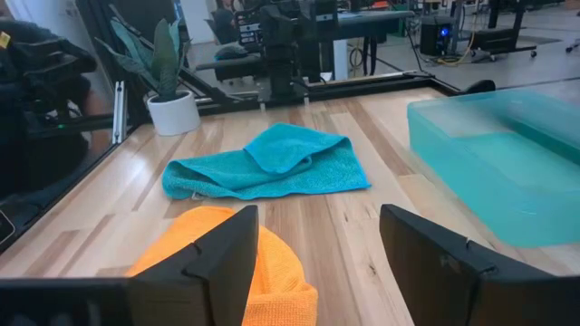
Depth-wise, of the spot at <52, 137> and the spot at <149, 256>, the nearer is the spot at <149, 256>.
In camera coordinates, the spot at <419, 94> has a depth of 0.687m.
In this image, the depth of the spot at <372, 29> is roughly 1.058m.
